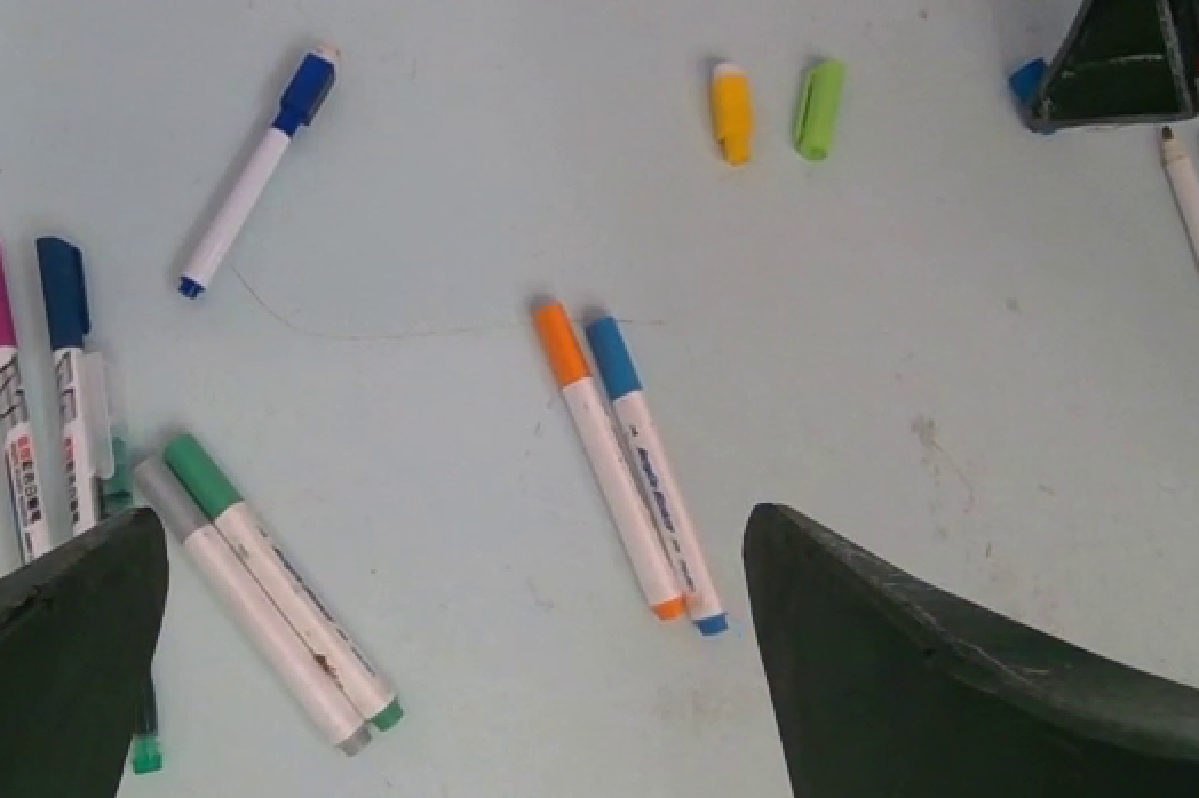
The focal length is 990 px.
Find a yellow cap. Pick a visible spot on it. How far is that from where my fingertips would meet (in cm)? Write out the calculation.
Where the fingertips would meet: pixel (455, 526), depth ≈ 14.9 cm
Yellow cap: pixel (731, 81), depth ≈ 39.5 cm
Ahead = object depth - fingertip depth = 39.5 - 14.9 = 24.6 cm
Right of the fingertips ≈ 10.7 cm
Down from the fingertips ≈ -15.0 cm
Straight-line distance = √(ahead² + right² + down²) = √(24.6² + 10.7² + (-15.0)²) = 30.7 cm
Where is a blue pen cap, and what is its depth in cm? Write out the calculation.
Position in the image: (62, 270)
Opposite edges: (57, 239), (72, 345)
Size in the image = √((72 - 57)² + (345 - 239)²) = 107 px
Physical size ≈ 3.8 cm
Depth = focal length × physical size / size in the image = 990 × 3.8 / 107 = 35.2 cm
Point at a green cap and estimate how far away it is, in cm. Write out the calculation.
Position in the image: (211, 492)
Opposite edges: (173, 443), (226, 509)
Size in the image = √((226 - 173)² + (509 - 443)²) = 85 px
Physical size ≈ 2.9 cm
Depth = focal length × physical size / size in the image = 990 × 2.9 / 85 = 33.8 cm
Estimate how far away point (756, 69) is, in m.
0.41
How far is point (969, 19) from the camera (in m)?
0.43
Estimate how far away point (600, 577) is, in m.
0.36
